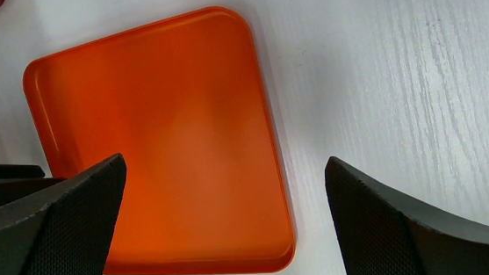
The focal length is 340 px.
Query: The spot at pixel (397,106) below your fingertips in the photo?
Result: No.
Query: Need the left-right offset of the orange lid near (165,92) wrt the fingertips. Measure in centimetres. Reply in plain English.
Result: That's 4.3 cm left.
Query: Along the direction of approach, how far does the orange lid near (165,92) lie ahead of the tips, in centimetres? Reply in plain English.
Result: Estimated 8.9 cm.
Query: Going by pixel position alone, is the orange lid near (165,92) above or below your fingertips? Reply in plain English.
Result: In the image, the orange lid near (165,92) is above the fingertips.
